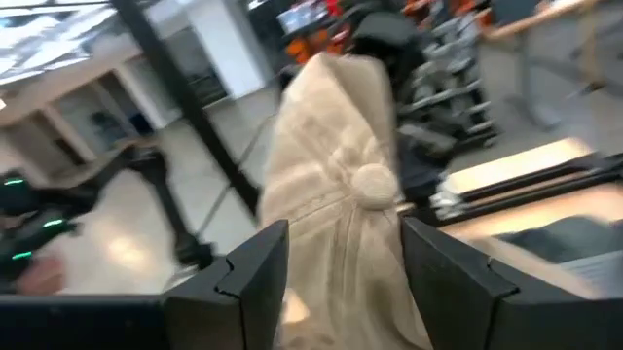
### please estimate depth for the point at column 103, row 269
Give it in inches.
Roughly 119.4 in.

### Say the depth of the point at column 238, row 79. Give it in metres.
I'd say 5.424 m.

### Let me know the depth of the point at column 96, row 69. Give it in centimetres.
459.4 cm.

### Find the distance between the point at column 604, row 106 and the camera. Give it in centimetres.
Approximately 204.7 cm.

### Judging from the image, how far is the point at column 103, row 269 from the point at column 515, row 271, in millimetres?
Just about 3728 mm.

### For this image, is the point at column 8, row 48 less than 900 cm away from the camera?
Yep.

